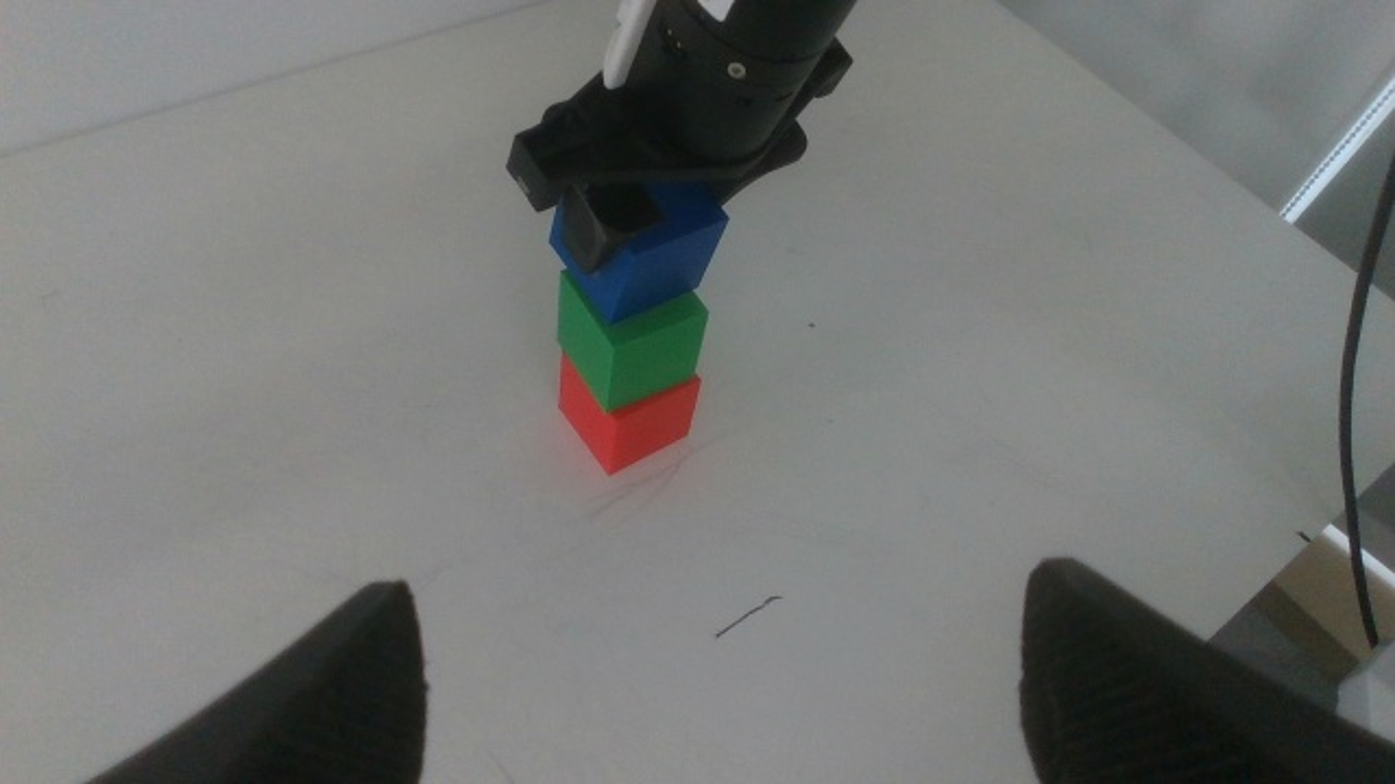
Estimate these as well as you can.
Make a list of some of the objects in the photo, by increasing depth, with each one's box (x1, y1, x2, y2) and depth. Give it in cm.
1. green cube: [558, 272, 708, 412]; 44.7 cm
2. red cube: [558, 353, 700, 475]; 49.3 cm

